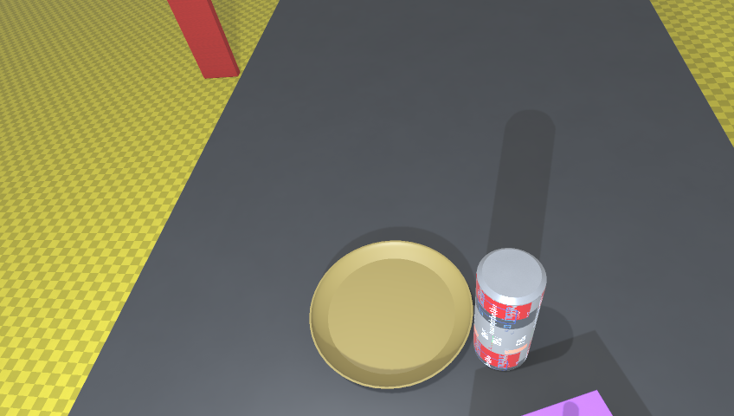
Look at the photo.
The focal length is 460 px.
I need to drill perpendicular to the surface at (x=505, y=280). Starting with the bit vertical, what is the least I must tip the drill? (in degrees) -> 0
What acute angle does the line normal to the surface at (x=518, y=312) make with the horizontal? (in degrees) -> 0
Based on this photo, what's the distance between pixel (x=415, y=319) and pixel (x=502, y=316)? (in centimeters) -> 14.1
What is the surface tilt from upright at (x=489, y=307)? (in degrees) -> 0
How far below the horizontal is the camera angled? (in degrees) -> 48
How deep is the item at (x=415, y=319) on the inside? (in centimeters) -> 1.1
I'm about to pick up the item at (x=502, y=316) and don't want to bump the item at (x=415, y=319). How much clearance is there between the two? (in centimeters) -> 0.4
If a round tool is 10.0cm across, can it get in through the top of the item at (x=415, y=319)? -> yes
